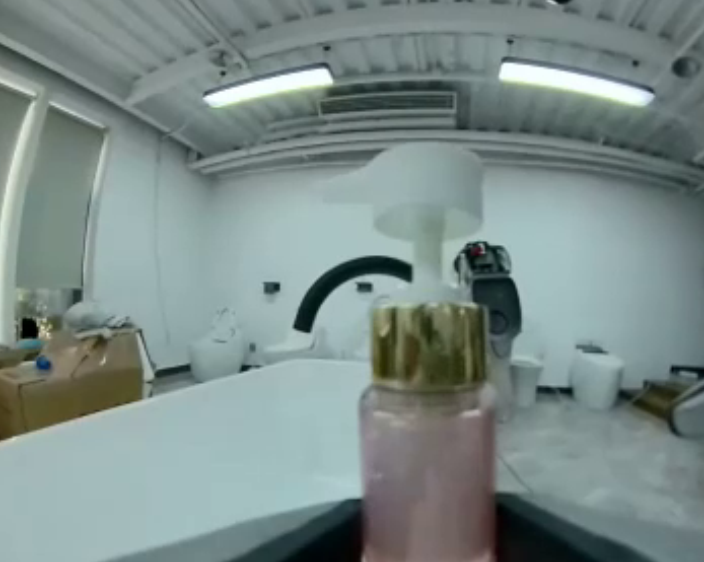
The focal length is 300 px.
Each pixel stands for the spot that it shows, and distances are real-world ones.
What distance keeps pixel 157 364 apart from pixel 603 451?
405.0cm

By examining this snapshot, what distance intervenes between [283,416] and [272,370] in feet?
0.58

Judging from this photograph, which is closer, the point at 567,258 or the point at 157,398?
the point at 157,398

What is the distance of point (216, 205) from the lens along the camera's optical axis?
153.49 inches

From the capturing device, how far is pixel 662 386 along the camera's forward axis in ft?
6.49

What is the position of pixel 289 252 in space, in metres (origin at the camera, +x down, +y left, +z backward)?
(-0.324, 0.704, -3.529)

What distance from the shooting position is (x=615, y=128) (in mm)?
2289

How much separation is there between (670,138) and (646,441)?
9.609 ft

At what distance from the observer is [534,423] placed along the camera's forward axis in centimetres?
180.0

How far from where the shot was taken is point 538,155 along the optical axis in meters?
2.71

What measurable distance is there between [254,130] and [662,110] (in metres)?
3.94

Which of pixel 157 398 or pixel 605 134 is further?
pixel 605 134

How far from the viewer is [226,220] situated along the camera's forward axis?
3.83 metres

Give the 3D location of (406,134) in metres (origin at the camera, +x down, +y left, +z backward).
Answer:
(-1.382, -0.466, -2.806)

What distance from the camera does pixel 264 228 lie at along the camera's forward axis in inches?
143.88

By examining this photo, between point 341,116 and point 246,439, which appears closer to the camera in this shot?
point 246,439

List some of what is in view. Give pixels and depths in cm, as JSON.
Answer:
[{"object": "bottle", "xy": [425, 485], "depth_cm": 9.3}]

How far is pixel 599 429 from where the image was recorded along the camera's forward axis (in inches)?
61.52
